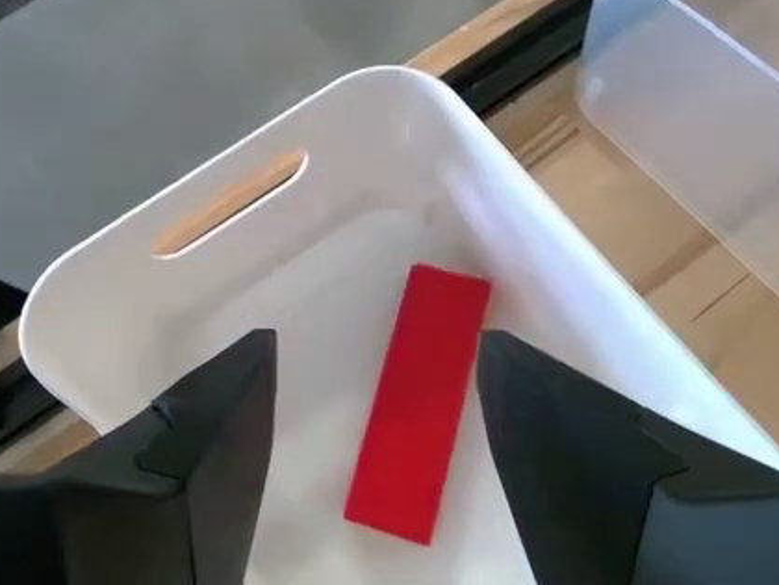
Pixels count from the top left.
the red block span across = 1 in
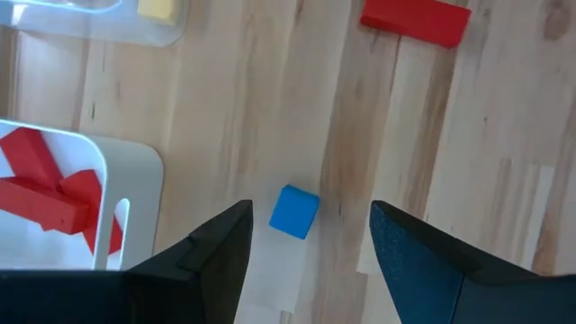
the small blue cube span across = 1 in
